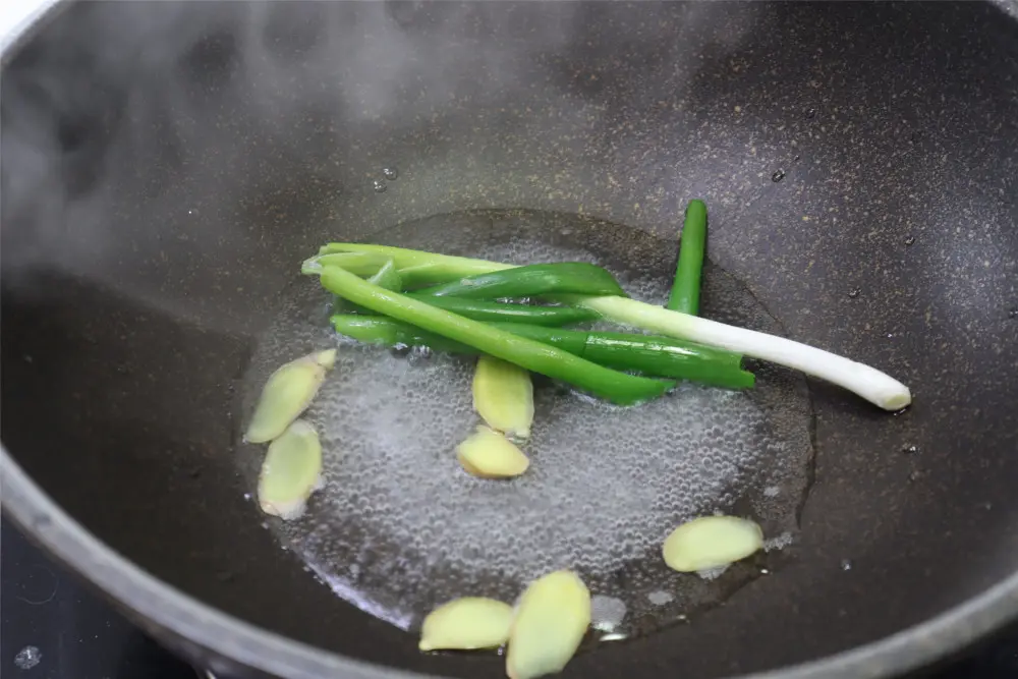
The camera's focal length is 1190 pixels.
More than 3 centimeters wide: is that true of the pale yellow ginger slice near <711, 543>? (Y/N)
N.

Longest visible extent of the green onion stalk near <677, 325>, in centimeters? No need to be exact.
About 17 centimeters.

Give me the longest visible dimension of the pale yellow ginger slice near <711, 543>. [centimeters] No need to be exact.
About 3 centimeters.

